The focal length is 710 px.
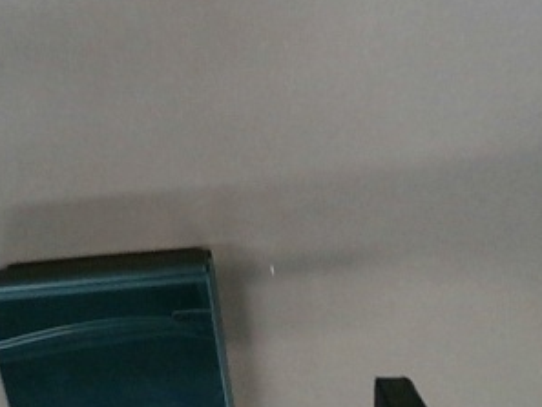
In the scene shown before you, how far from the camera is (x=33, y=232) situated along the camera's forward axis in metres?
0.220

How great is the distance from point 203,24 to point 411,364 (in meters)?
0.129

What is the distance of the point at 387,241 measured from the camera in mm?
223

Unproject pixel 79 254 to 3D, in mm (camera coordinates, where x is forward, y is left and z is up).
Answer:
(223, 61, -16)

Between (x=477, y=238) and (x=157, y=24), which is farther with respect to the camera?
(x=477, y=238)

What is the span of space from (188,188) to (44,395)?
0.080m

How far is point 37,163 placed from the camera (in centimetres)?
21.1

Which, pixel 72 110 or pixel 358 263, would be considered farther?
pixel 358 263

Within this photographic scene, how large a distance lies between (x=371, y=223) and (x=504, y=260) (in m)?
0.043

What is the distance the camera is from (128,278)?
211 millimetres

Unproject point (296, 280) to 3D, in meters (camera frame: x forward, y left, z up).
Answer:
(0.228, -0.008, -0.024)

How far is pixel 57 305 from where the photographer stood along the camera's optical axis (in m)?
0.212

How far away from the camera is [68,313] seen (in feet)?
0.698

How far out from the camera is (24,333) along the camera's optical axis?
215 millimetres

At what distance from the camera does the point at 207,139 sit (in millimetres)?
209

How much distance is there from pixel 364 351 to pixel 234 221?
0.203ft

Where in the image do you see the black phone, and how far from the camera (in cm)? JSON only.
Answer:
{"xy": [114, 376], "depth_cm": 22.1}
